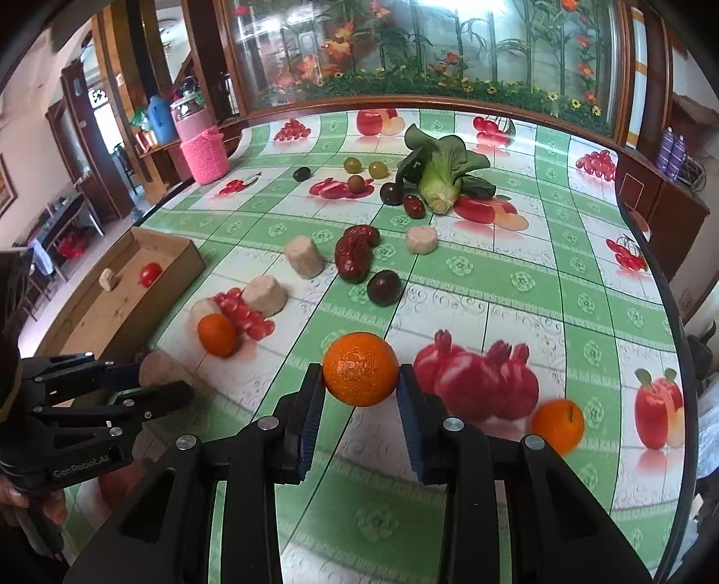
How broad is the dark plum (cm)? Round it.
3 centimetres.
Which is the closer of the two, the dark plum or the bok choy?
The dark plum.
